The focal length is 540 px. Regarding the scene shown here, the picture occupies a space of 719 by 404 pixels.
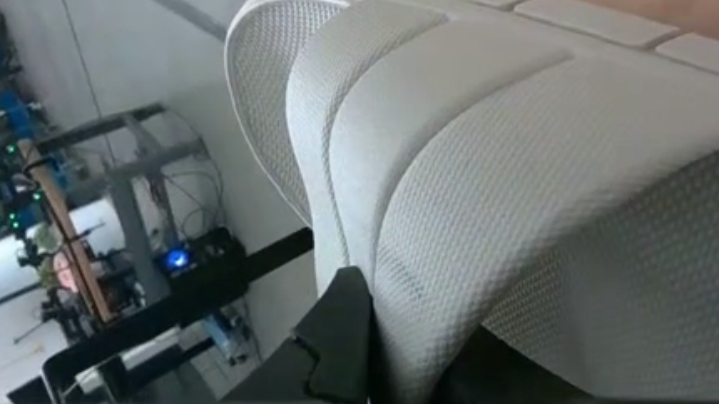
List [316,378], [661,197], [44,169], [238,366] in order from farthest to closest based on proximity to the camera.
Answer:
[238,366] → [44,169] → [661,197] → [316,378]

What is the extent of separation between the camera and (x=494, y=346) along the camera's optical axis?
0.240ft

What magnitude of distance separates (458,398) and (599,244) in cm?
7.8

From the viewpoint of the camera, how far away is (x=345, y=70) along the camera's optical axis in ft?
0.33

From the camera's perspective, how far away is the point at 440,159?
8.0 cm

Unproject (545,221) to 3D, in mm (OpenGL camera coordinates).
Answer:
(23, -2, -68)

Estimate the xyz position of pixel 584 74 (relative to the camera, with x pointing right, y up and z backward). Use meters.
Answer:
(0.032, 0.018, -0.079)

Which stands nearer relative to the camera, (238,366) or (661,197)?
(661,197)

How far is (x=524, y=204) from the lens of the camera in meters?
0.07

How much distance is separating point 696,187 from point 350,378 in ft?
0.26

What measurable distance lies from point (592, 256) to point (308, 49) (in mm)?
80

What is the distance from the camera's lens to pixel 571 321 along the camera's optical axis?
0.14 meters

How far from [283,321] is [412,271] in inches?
131.31

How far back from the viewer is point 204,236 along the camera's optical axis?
331.6 centimetres

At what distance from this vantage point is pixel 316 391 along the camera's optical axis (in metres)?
0.06

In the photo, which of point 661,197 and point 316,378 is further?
point 661,197

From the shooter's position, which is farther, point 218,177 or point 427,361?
point 218,177

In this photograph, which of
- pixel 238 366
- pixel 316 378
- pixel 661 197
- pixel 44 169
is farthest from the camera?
pixel 238 366

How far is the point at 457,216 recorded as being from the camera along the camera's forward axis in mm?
75

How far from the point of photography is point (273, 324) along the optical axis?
3.46 meters

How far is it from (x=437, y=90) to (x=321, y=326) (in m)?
0.04

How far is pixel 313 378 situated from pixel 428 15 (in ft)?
0.23

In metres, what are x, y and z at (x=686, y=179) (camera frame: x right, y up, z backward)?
(0.060, 0.004, -0.104)
